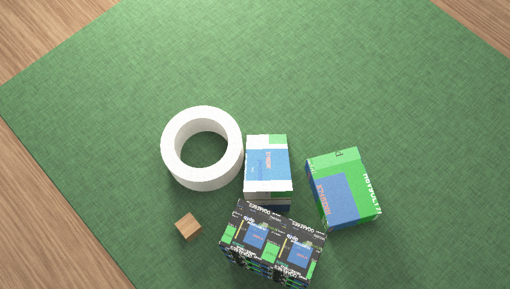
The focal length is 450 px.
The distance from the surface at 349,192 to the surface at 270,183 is 11.8cm.
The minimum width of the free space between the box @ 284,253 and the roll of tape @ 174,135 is 6.4cm.
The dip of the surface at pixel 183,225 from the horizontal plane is 0°.
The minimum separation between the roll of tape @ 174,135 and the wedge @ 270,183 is 0.5cm.
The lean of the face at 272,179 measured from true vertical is 48°.
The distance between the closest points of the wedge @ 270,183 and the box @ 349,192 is 2.5cm.
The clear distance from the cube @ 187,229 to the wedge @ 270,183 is 6.6cm.
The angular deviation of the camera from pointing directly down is 22°.
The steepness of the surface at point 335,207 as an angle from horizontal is 0°.
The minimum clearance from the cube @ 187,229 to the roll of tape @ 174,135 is 3.7cm.
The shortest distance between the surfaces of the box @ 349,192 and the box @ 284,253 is 3.1cm.
